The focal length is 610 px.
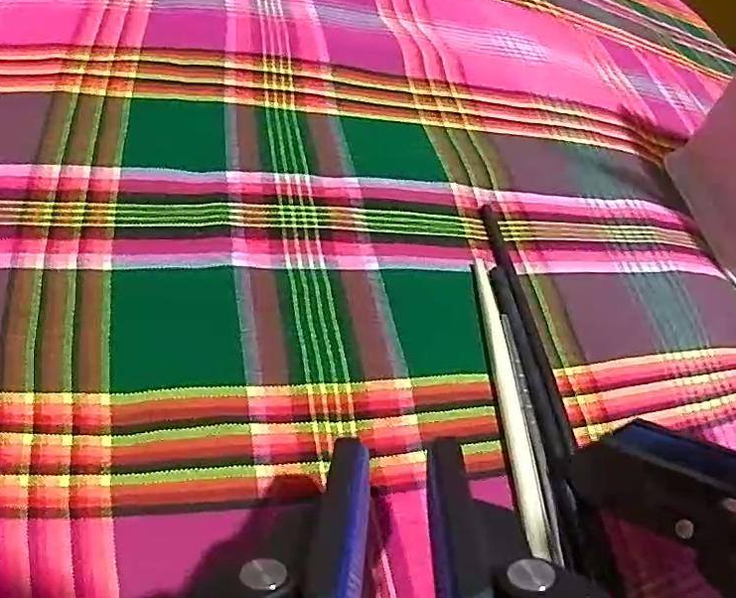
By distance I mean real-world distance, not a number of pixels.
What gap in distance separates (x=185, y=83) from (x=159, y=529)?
0.159 meters

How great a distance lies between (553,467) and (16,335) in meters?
0.151

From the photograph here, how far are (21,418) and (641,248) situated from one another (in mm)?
232

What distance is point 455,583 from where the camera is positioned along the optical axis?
0.078m

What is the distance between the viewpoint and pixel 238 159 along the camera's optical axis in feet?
0.650

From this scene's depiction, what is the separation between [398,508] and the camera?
0.145m

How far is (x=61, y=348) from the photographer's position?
14.1 centimetres

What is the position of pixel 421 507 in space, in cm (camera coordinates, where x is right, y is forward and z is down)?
(1.3, 14.7, 5.2)

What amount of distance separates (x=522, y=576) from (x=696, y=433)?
0.485 feet

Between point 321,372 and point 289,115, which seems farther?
point 289,115

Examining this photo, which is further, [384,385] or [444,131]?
[444,131]

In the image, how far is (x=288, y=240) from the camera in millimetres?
183

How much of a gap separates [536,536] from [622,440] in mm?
36

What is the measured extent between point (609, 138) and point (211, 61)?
0.196m

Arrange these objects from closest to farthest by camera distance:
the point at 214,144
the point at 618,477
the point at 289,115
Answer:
the point at 618,477, the point at 214,144, the point at 289,115

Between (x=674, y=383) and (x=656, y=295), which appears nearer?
(x=674, y=383)

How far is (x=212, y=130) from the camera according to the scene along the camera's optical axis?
0.665 ft

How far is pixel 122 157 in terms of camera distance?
0.183m

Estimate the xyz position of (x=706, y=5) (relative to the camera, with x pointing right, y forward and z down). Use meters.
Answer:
(0.983, 1.440, -0.869)

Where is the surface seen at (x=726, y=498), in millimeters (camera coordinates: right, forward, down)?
(88, 126, 50)

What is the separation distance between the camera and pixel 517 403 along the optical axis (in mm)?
174

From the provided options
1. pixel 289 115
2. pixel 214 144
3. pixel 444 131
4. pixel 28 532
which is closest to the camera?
pixel 28 532

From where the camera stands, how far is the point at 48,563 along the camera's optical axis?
0.111m
